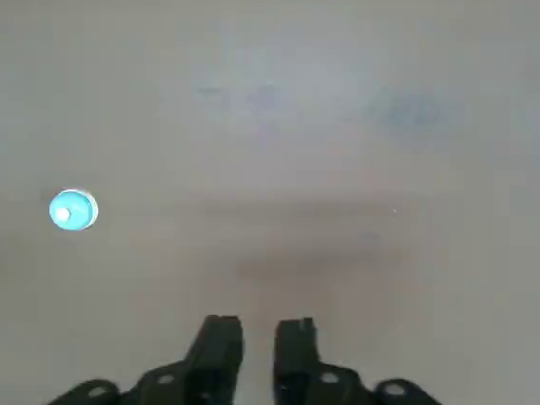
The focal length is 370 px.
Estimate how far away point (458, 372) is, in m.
0.635
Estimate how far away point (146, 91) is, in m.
0.528
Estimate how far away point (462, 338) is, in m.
0.620
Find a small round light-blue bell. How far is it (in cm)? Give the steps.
Location: (73, 208)
Endpoints: (73, 189), (73, 230)
Size in the image = 230 − 189 = 41 px
Physical size ≈ 6.1 cm
Depth = focal length × physical size ÷ size in the image = 370 × 6.1 ÷ 41 = 55.0 cm
